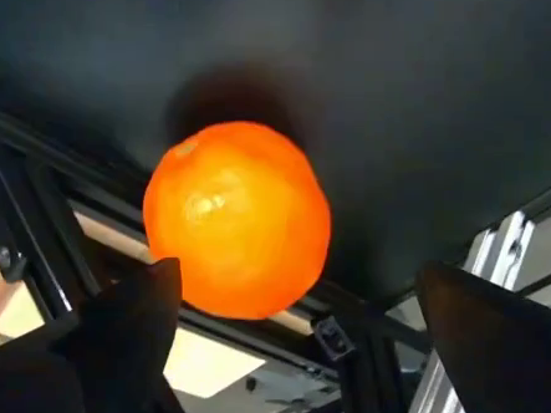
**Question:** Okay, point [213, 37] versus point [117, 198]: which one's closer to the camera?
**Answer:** point [213, 37]

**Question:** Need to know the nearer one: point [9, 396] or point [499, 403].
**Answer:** point [9, 396]

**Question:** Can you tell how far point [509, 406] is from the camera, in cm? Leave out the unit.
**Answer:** 7.3

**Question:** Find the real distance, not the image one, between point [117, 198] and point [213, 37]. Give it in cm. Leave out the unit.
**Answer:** 8.5

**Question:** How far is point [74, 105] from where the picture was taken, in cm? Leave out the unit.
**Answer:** 16.6

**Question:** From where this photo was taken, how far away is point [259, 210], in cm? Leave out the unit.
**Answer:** 12.4

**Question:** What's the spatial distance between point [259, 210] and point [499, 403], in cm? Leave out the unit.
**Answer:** 7.7

